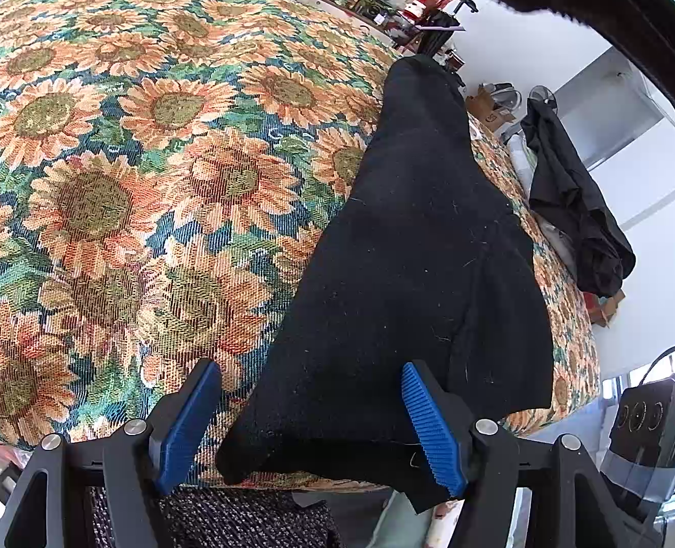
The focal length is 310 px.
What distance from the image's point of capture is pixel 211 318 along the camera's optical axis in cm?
12.3

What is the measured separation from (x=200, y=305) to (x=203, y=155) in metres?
0.087

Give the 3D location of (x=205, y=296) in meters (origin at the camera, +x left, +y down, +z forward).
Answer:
(0.056, 0.010, 0.125)

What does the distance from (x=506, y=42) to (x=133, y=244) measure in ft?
9.997

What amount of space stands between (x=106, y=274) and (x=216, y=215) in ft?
0.197

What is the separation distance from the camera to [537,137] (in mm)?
494

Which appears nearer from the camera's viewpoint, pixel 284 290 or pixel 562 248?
pixel 284 290

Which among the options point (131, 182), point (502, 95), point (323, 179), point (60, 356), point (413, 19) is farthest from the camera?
point (502, 95)

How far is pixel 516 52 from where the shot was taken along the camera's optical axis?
6.255 ft

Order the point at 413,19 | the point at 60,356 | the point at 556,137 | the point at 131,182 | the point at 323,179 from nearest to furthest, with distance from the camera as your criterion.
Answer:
the point at 60,356 → the point at 131,182 → the point at 323,179 → the point at 556,137 → the point at 413,19

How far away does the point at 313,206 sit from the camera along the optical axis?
0.179 metres

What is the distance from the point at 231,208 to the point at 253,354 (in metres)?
0.072

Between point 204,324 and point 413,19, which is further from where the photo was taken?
point 413,19

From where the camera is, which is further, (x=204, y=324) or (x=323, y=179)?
(x=323, y=179)

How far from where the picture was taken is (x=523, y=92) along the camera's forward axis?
227.2cm

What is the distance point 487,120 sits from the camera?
2.356 meters

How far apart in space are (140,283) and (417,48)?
7.025 feet

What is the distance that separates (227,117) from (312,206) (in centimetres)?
8.2

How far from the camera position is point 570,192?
1.399ft

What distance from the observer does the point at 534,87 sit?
2.193m

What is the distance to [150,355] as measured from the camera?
0.105 metres

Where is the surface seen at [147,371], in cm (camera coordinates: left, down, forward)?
(7.3, 3.8, 10.2)

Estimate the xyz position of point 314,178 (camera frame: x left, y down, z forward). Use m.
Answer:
(0.014, -0.059, 0.189)
